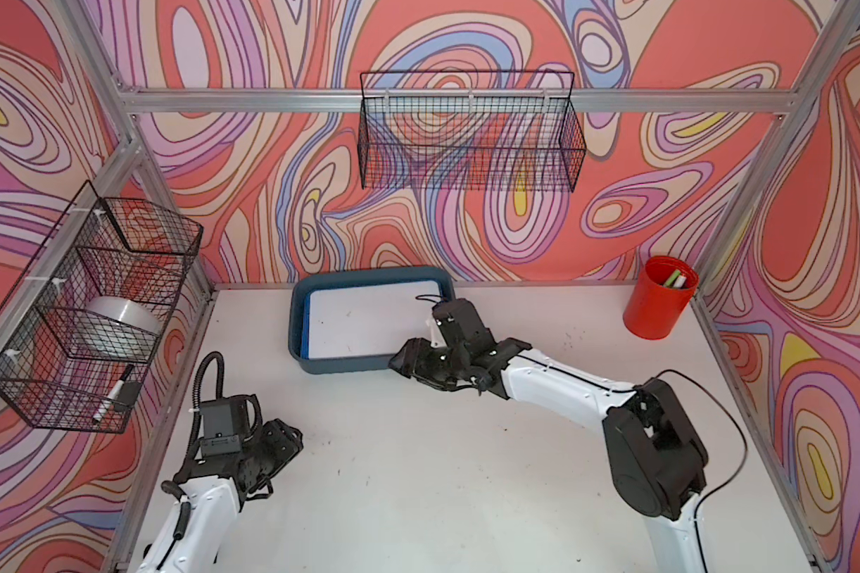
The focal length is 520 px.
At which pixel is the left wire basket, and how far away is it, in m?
(77, 331), 0.716 m
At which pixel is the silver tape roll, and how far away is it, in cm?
(129, 324), 71.1 cm
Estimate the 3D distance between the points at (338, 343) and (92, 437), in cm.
45.3
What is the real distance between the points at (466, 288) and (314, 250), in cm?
36.9
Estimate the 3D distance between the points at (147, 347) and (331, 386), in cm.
42.2
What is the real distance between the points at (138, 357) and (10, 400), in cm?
15.9
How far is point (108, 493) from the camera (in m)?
0.89
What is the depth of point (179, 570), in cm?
45.8
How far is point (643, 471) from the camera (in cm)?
53.7
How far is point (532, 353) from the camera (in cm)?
70.3
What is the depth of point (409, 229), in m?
1.16
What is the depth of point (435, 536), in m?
0.87
